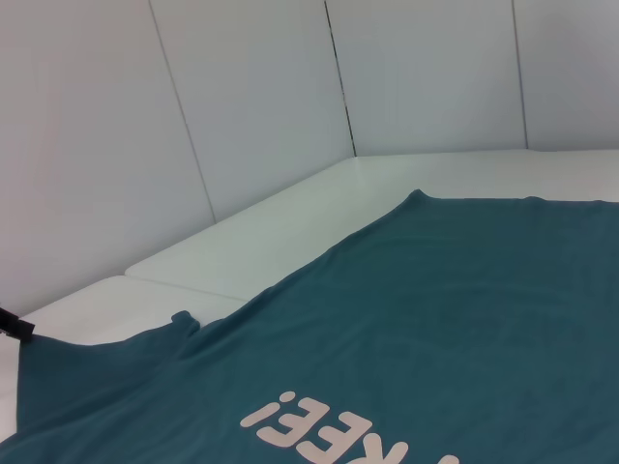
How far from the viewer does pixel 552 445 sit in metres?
0.37

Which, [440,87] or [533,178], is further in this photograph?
[440,87]

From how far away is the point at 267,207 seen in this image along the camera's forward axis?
108.7 centimetres

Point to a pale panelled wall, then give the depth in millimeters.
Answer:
(241, 115), 1085 millimeters

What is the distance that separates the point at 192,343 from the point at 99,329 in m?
0.18

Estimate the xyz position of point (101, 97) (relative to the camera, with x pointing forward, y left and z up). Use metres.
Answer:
(0.903, 0.327, 0.210)

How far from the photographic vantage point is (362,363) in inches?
19.93

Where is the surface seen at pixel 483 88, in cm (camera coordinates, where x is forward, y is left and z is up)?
(101.1, -28.8, 25.0)

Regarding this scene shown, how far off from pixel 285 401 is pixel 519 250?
0.33m

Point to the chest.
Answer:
(464, 319)

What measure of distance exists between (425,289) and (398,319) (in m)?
0.06

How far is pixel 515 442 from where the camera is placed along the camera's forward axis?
37.8 centimetres

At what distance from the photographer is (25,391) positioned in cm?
60.7

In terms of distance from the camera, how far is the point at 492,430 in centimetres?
39.3

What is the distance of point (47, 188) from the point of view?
2.827ft

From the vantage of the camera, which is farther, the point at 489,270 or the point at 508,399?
the point at 489,270

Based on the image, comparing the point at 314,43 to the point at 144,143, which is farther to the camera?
the point at 314,43

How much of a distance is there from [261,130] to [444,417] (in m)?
0.80

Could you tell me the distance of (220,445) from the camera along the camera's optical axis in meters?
0.45
